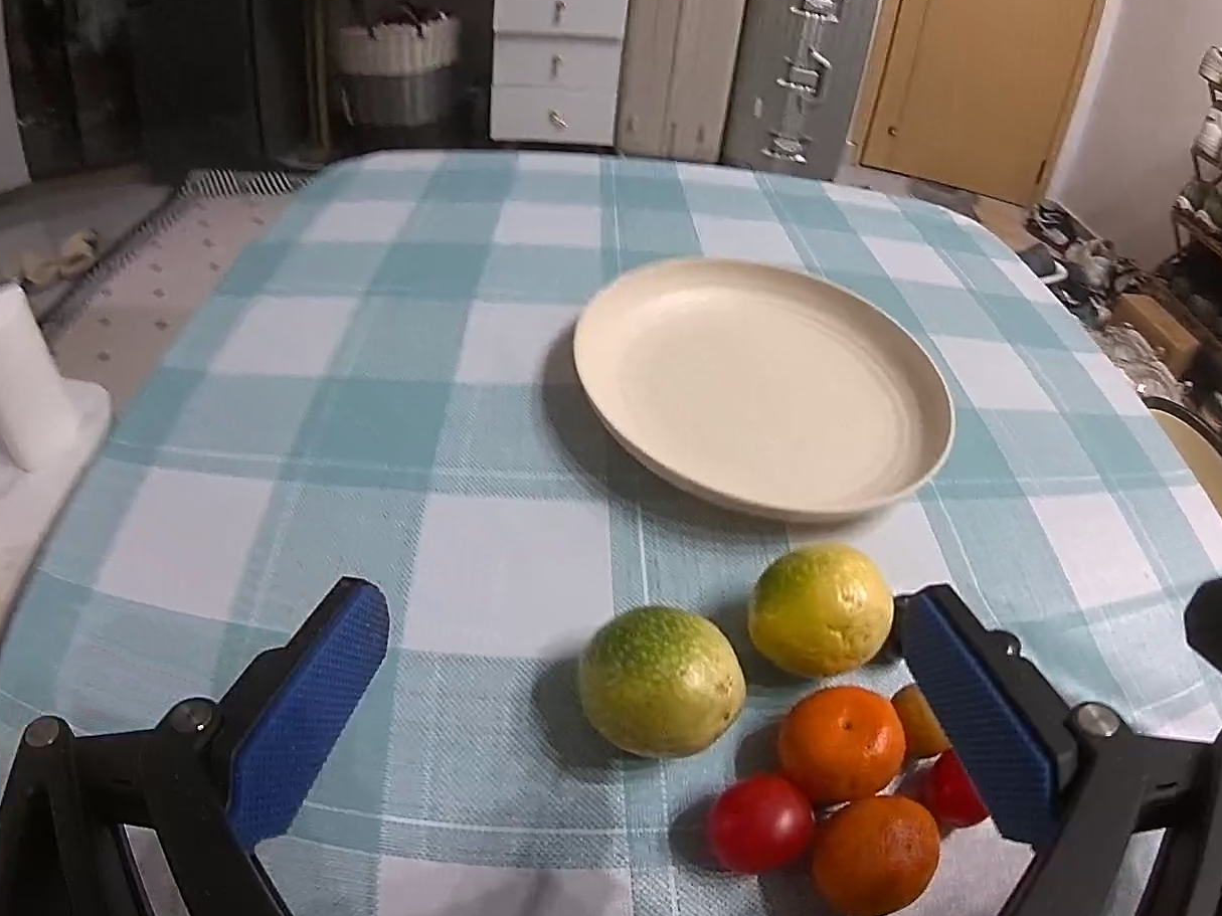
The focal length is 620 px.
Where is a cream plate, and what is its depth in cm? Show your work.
Position in the image: (763, 390)
Opposite edges: (577, 327), (948, 451)
Span in the image = √((948 - 577)² + (451 - 327)²) = 391 px
Actual span ≈ 19.5 cm
Distance from the camera = focal length × actual span / span in the image = 620 × 19.5 / 391 = 30.9 cm
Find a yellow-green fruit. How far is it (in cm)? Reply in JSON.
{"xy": [820, 608], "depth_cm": 18.6}
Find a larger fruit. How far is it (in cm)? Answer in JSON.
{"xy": [875, 854], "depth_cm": 13.0}
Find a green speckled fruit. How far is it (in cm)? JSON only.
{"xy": [658, 677], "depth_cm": 15.9}
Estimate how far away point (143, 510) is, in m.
0.215
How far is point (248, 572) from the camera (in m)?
0.207
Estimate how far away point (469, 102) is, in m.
1.610
